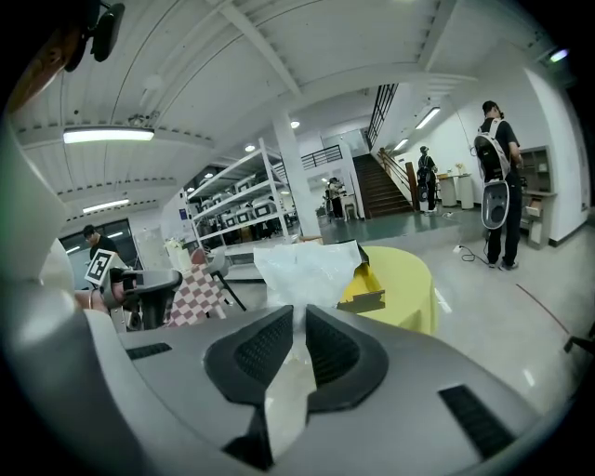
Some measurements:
Operator: For this image, determine the depth of the surface at (407, 299). (Unit: m) Round it. Reply in plain English.
Robot: It's about 0.3 m away.
Operator: Length of the straight line joining the surface at (248, 183) and the surface at (407, 299) (m)? Round it. Reply in plain English.
Robot: The distance is about 2.3 m.
Operator: what is distance of the surface at (222, 307) to the camera
(Unit: m) Round it. Reply in plain English.
Robot: Its depth is about 1.9 m.
Operator: Which sits in front relative to the camera, the surface at (310, 216) or the box at (367, 284)? Reply in plain English.
Robot: The box at (367, 284), it seems.
